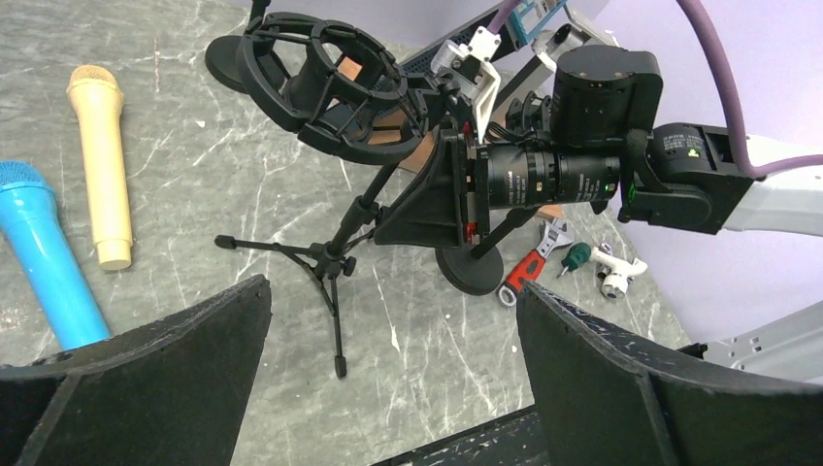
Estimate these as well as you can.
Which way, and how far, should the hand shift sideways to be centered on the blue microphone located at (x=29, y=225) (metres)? 0.318 metres to the left
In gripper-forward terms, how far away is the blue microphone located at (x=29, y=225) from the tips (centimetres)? 14.4 centimetres
